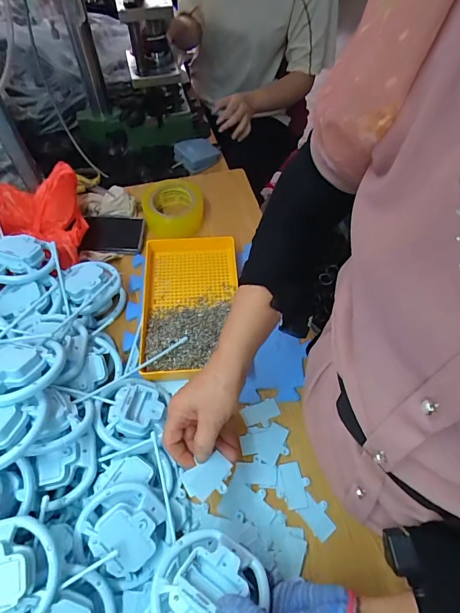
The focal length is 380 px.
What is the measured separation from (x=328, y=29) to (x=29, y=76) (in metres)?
0.807

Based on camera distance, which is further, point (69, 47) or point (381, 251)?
point (69, 47)

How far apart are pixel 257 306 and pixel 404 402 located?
0.596 feet

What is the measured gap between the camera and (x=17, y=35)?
924 mm

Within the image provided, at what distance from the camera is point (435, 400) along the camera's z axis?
0.790 feet

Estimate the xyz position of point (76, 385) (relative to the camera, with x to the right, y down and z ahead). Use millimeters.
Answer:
(-203, 104, 505)

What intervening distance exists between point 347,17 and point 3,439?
1.316 m

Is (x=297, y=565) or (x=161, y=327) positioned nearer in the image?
(x=297, y=565)

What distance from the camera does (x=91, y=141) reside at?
2.988 ft

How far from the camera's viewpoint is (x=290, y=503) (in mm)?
475

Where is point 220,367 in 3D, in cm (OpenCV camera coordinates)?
(-0.9, 6.3, 39.6)

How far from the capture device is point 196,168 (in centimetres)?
88.2

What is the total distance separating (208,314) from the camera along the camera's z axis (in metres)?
0.601

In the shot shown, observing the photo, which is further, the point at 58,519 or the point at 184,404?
the point at 58,519

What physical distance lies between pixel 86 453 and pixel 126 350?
0.174m

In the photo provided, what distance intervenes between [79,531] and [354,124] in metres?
0.455

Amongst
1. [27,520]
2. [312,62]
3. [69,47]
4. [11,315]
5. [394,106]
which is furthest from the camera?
[312,62]

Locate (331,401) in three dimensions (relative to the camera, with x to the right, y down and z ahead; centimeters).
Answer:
(10.6, 9.9, 40.0)

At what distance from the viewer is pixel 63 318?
53.5cm

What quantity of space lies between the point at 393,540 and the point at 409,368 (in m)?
0.174

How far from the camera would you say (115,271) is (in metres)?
0.616

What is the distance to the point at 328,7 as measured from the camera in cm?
103.4

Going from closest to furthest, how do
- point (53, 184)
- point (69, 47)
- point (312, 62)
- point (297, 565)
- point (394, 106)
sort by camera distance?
point (394, 106) → point (297, 565) → point (53, 184) → point (69, 47) → point (312, 62)
